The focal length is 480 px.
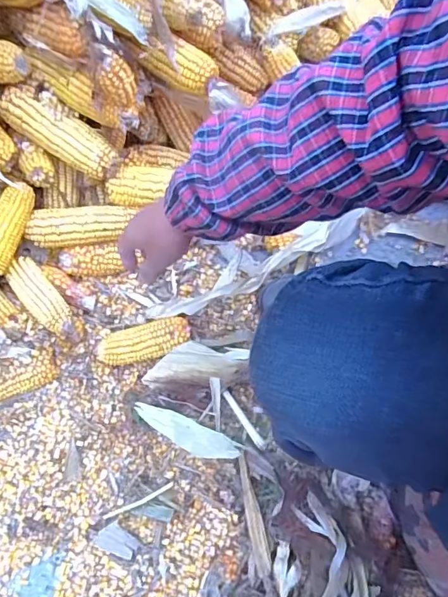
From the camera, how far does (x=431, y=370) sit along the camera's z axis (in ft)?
0.917

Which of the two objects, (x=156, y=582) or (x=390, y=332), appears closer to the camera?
(x=390, y=332)

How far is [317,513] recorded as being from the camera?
1.805ft

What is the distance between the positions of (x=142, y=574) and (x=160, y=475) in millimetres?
119

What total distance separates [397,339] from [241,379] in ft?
1.216

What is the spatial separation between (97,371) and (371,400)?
0.452m

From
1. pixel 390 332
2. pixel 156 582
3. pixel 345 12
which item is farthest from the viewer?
pixel 345 12

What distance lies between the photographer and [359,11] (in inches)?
31.54

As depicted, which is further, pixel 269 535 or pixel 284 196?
pixel 269 535

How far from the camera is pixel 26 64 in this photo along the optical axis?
565mm

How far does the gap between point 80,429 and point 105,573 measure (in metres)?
0.181

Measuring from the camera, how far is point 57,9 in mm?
532

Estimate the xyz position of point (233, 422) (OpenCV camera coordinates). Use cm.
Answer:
(0.9, 16.9, 63.6)

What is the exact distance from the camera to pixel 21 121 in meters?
0.589

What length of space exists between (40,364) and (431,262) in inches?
22.13

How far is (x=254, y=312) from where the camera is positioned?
0.692 meters

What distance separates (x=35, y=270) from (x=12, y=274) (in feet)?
0.093

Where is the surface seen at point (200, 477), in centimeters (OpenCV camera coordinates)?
(-3.1, 22.5, 58.1)

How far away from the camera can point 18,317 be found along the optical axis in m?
0.601

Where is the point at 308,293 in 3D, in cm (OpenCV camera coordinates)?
(5.1, -0.1, 31.3)

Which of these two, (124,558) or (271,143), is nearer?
(271,143)

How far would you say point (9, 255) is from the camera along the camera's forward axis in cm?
58.8

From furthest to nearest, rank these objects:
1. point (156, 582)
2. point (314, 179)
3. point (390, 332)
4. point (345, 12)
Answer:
point (345, 12) → point (156, 582) → point (314, 179) → point (390, 332)
